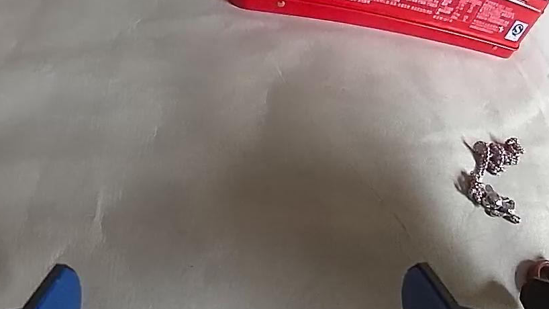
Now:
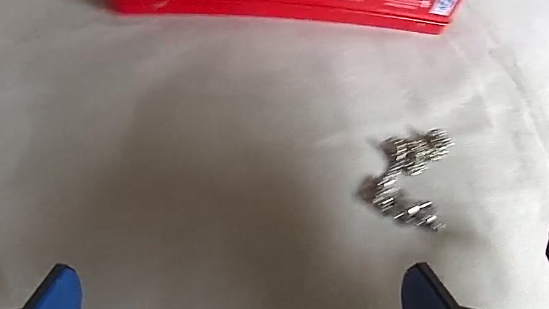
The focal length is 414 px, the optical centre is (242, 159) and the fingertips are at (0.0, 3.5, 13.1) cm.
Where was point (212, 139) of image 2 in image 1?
[338, 127]
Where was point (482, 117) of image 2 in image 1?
[545, 132]
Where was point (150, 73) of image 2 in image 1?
[278, 64]
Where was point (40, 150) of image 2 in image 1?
[180, 124]
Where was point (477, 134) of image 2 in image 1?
[541, 145]
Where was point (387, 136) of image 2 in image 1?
[475, 139]
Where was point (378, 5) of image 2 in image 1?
[463, 26]
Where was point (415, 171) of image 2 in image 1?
[498, 172]
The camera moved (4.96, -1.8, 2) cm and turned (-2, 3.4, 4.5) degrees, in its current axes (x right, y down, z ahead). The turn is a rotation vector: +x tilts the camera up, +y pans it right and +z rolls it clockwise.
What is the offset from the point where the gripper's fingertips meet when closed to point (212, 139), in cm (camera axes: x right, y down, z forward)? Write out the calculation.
Same point in image 1: (338, 127)
Lens distortion: small
Without the rotation = (338, 127) rotated by (2, -3.4, -4.5) degrees = (309, 106)
Parallax in x = 309 - 212 = 97 px
Pixels from centre = 309 - 242 = 67 px
Depth = (focal length * move right - pixels from centre * move ahead) / parallax = (414 * 4.96 - 67 * 2) / 97 = (2053.44 - 134) / 97 = 1919.44 / 97 = 19.8 cm
Right of the camera = (x - centre x) * depth / focal length = (212 - 242) * 19.8 / 414 = -1.4 cm
Down from the camera = (y - centre y) * depth / focal length = (139 - 159) * 19.8 / 414 = -1.0 cm
Offset = (right, down, depth) - fingertips = (-1.4, -1.0, 19.8) - (0.0, 3.5, 13.1) = (-1.4, -4.5, 6.7) cm
Would the fingertips close on that exact spot? no
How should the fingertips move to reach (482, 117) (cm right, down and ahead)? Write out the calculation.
Same point in image 1: (545, 132)
Lens distortion: too large to triangulate
Estimated depth ≈ 24.0 cm
Right of the camera ≈ 16.0 cm
Down from the camera ≈ -2.8 cm
Offset = (right, down, depth) - fingertips = (16.0, -2.8, 24.0) - (0.0, 3.5, 13.1) = (16.0, -6.3, 10.9) cm
Would the fingertips close on that exact spot? no
